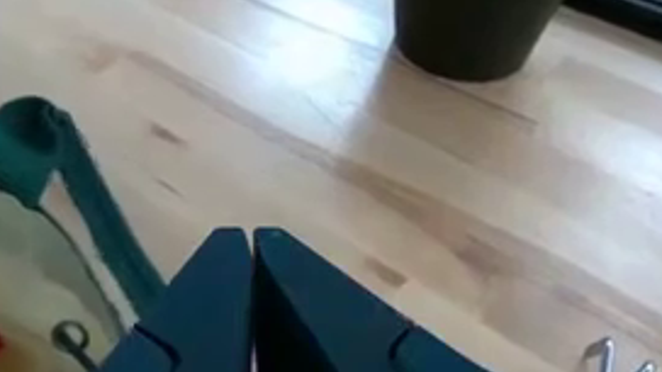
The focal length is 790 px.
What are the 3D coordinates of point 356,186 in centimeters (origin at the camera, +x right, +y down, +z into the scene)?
(1.1, -0.1, 42.3)

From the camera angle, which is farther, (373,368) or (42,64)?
(42,64)

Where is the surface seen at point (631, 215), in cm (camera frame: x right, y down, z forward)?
(14.7, 1.3, 43.0)

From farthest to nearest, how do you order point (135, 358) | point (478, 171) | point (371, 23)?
point (371, 23)
point (478, 171)
point (135, 358)

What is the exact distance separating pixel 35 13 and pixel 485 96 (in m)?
0.293

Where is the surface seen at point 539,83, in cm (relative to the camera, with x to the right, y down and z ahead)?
(12.1, -6.2, 50.0)

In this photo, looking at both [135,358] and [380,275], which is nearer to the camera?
[135,358]

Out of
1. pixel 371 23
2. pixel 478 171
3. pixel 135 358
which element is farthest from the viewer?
pixel 371 23

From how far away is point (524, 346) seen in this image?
36.5cm

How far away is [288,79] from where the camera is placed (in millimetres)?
480

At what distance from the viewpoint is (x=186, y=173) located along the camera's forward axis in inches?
16.29

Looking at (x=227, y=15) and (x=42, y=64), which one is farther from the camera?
(x=227, y=15)

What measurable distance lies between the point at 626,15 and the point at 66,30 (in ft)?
1.200

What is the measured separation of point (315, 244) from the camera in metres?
0.391

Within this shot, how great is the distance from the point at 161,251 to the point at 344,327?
30.9cm

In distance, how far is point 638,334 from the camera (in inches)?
14.87

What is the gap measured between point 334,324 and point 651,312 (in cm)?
34.0

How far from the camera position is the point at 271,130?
0.446 m

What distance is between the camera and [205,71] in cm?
47.6

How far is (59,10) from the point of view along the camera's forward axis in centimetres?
50.7

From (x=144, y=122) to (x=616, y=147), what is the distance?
10.28 inches

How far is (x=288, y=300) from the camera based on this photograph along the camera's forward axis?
8.5 centimetres

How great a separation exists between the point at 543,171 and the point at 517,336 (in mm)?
111
